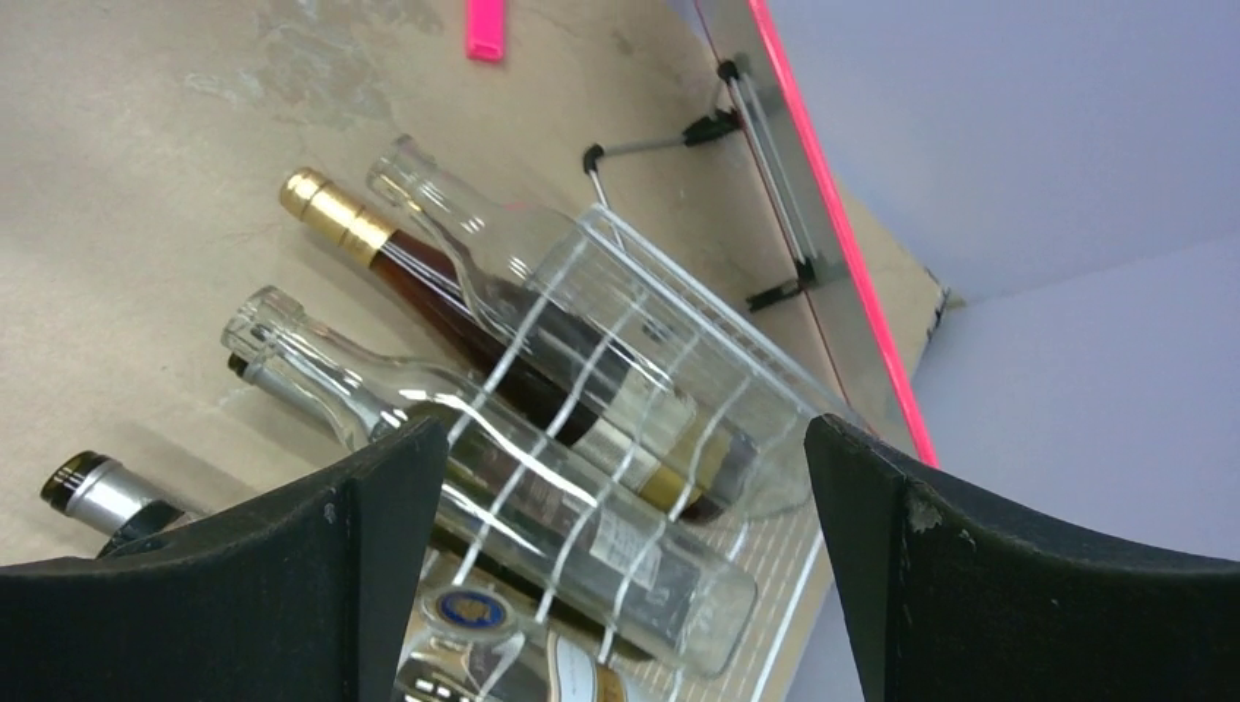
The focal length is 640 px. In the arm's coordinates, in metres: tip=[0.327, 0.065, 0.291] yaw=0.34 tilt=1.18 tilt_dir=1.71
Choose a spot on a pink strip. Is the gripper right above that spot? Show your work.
Pink strip: at (480, 44)
Where the gripper would land: (467, 470)
Offset right in the picture ≈ 0.009 m
Offset up in the picture ≈ 0.308 m
Picture right, in the arm's axes = (cos(yaw), sin(yaw)) = (cos(0.34), sin(0.34)) = (0.943, 0.333)
Picture up, in the arm's axes = (-sin(yaw), cos(yaw)) = (-0.333, 0.943)
Move = offset right * picture right + offset up * picture up = 0.009 * (0.943, 0.333) + 0.308 * (-0.333, 0.943) = (-0.094, 0.293) m
Target = tip + move = (0.327, 0.065) + (-0.094, 0.293) = (0.233, 0.358) m
Length of the move = sqrt((-0.094)^2 + 0.293^2) = 0.308 m
Lined up (within 0.02 m)? 0.308 >= 0.02, so no
